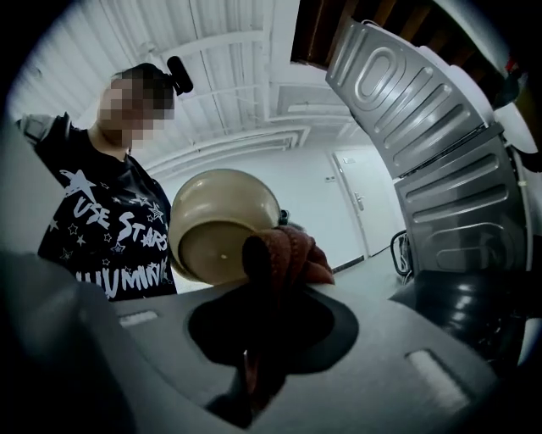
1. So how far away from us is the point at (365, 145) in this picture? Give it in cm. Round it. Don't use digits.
Two hundred thirty-four centimetres
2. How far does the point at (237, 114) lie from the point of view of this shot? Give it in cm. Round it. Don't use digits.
One hundred sixty-three centimetres
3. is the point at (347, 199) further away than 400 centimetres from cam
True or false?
False
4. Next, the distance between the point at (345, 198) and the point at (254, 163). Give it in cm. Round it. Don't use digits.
One hundred seventy centimetres
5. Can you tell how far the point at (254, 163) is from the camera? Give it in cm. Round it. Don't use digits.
Two hundred fourteen centimetres
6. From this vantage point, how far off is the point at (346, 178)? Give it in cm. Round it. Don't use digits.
Two hundred twelve centimetres
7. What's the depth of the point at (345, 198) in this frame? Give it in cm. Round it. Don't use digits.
Two hundred seven centimetres
